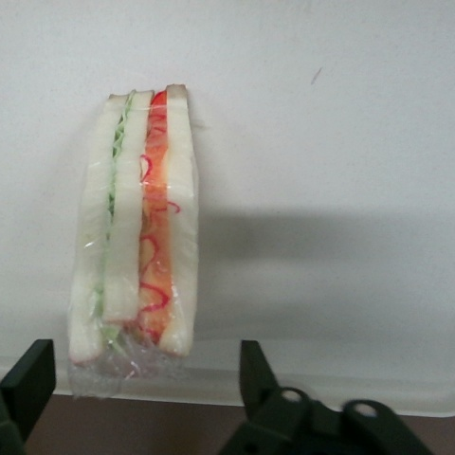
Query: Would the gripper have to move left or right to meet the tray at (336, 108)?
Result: right
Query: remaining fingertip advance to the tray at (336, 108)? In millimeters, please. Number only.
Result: 65
